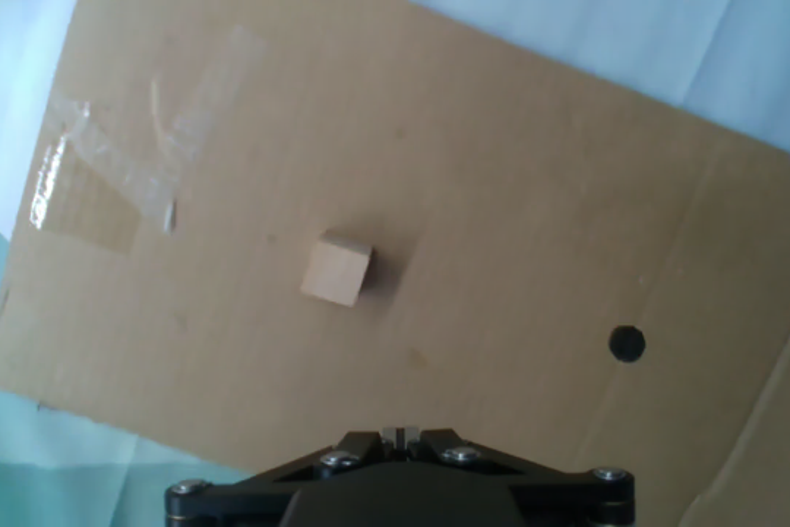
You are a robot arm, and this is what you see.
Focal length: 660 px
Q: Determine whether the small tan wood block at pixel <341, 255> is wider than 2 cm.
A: yes
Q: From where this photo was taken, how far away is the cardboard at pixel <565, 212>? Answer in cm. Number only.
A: 36.7
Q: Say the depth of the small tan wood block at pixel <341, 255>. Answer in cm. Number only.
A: 36.0
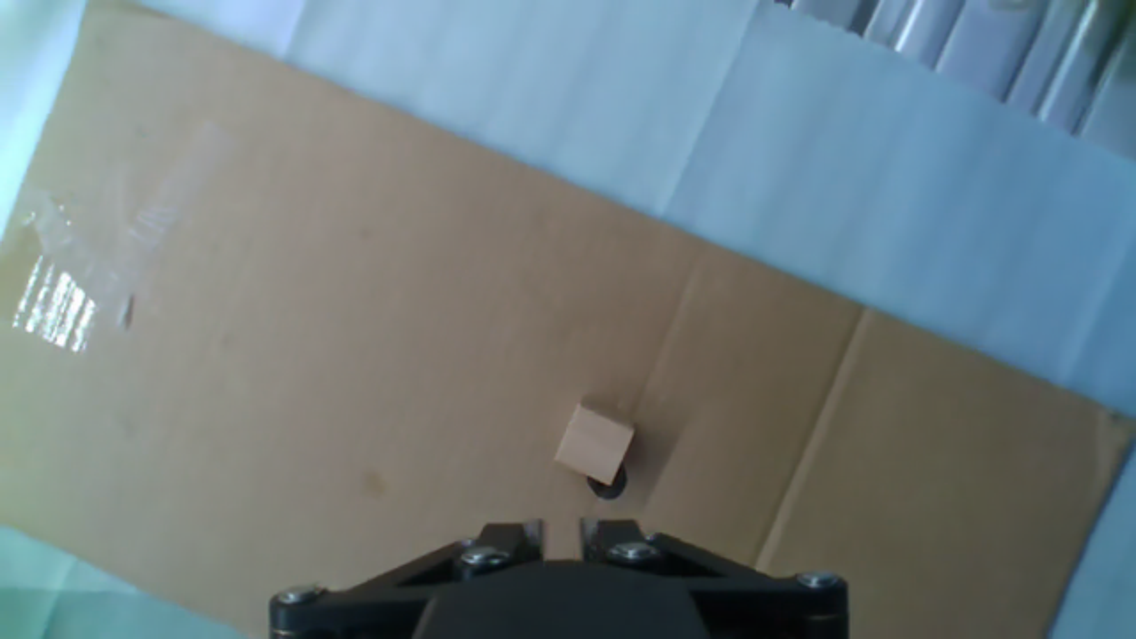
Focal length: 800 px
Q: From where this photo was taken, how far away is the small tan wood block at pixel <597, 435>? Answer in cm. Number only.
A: 38.6
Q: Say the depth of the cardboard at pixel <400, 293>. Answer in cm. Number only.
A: 41.8
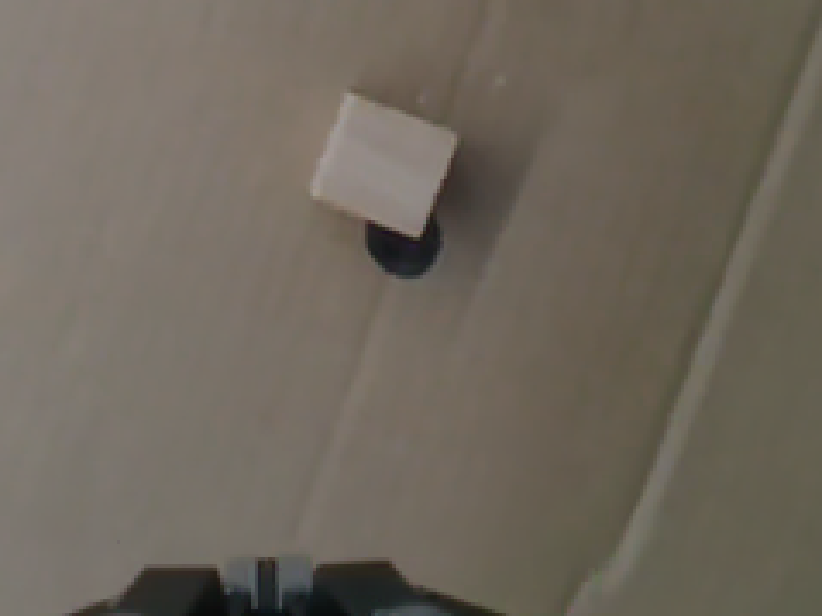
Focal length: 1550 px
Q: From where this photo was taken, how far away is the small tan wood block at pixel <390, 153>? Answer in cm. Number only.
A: 39.6
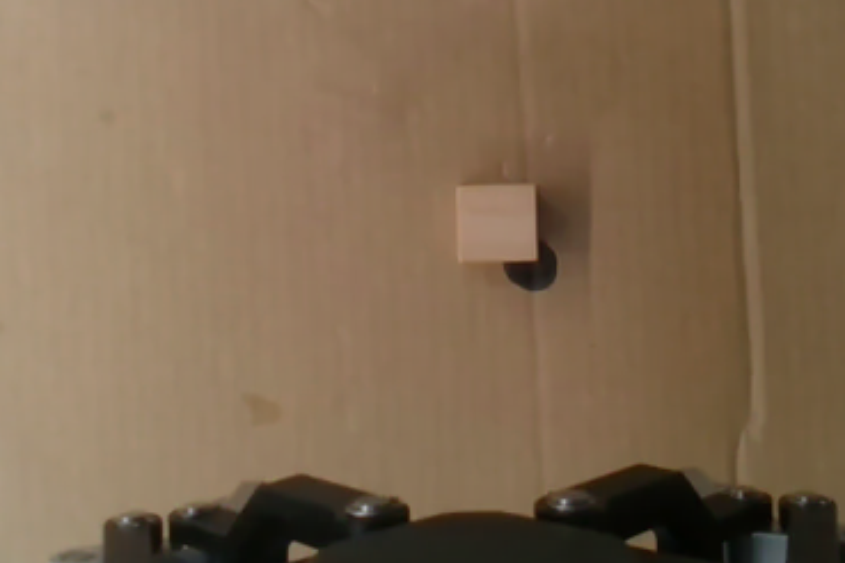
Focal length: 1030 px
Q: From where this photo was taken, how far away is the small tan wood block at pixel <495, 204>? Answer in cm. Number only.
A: 38.8
